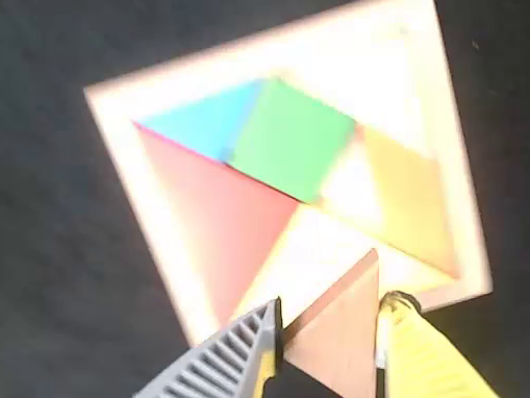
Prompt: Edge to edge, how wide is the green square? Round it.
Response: 3cm

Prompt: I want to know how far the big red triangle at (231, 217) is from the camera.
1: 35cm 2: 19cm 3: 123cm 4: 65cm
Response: 2: 19cm

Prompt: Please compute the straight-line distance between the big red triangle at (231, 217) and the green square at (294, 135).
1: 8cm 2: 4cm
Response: 2: 4cm

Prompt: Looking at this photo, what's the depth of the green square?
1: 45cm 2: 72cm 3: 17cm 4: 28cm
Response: 3: 17cm

